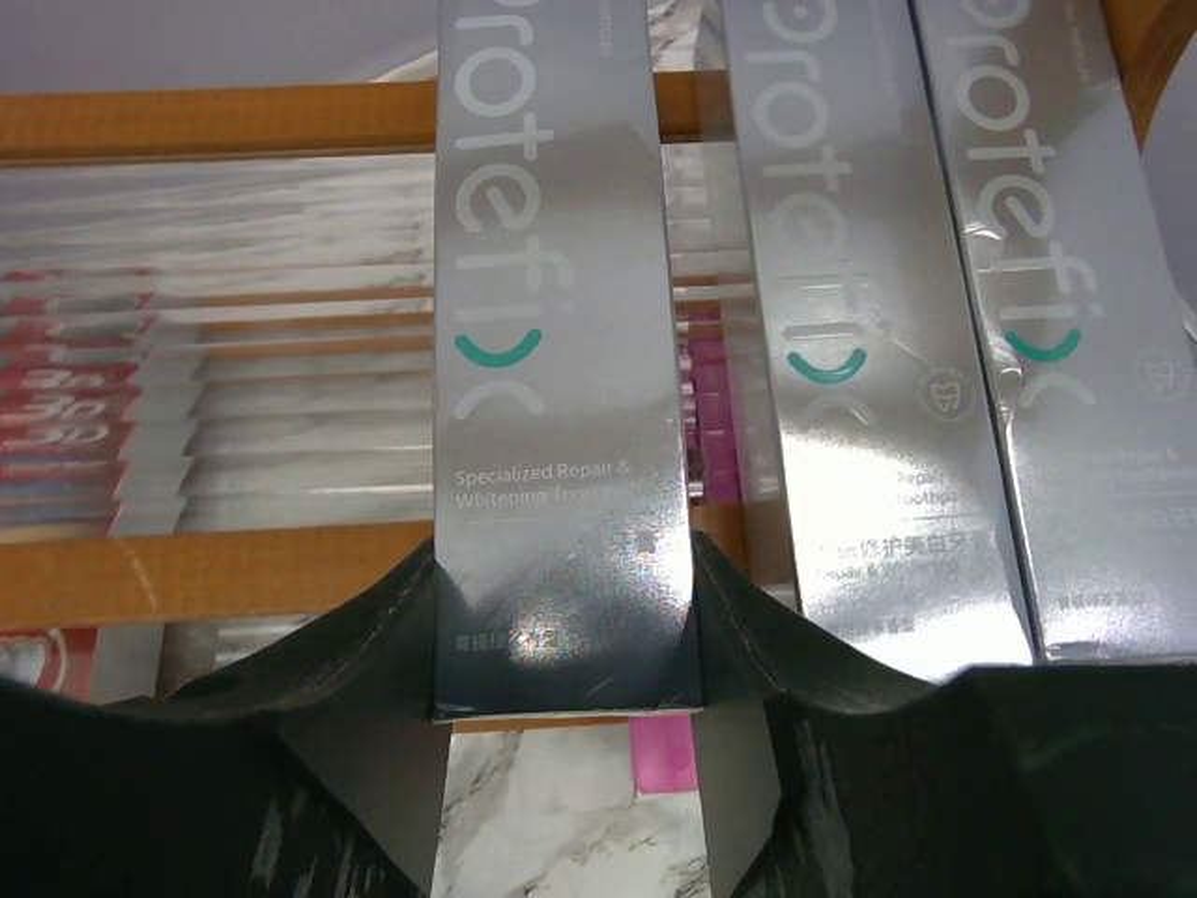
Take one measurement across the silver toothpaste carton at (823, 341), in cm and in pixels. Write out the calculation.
Actual size ~ 5.1 cm
Endpoints: (729, 359), (968, 315)
Size in the image = sqrt((968 - 729)**2 + (359 - 315)**2) = 243 px
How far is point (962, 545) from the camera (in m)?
0.136
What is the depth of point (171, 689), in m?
0.299
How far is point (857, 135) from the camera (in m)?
0.158
